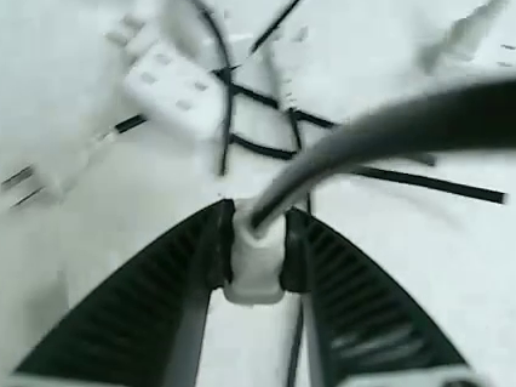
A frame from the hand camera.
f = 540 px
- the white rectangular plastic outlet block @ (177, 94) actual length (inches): 1.9
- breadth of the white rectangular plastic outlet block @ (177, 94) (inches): 1.3
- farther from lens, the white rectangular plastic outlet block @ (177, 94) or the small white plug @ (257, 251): white rectangular plastic outlet block
